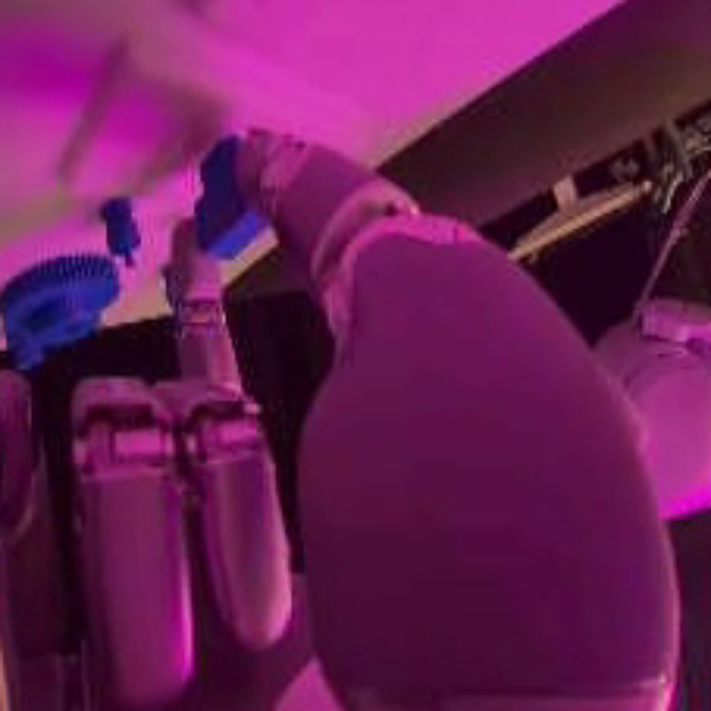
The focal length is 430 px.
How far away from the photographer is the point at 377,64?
13.1 centimetres

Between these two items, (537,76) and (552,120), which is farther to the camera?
(552,120)

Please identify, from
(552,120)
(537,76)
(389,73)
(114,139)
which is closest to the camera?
(114,139)

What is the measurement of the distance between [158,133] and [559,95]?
24.5 cm

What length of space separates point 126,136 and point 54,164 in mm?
26

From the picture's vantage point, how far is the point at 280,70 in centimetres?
11.4

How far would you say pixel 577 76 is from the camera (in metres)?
0.221

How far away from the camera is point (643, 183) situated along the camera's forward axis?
1147mm

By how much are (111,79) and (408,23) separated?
0.290ft

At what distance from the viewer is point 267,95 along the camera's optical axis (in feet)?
0.402

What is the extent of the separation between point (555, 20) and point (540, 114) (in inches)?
4.81

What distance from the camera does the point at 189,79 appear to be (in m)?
0.100

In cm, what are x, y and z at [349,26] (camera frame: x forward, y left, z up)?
(10.7, 0.0, 7.5)

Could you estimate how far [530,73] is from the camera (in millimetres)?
195

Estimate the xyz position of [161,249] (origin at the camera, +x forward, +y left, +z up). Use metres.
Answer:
(0.200, 0.100, 0.044)

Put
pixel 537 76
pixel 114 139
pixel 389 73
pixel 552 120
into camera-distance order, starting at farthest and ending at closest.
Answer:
pixel 552 120 > pixel 537 76 > pixel 389 73 > pixel 114 139

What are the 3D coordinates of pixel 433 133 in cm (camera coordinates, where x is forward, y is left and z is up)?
(22.1, -4.5, 9.8)

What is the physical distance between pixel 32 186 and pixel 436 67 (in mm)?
151

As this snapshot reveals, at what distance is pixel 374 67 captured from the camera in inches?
5.21

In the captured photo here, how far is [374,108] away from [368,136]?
0.022 meters

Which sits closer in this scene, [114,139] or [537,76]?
[114,139]

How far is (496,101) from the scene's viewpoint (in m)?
0.214

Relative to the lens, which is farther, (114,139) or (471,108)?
(471,108)
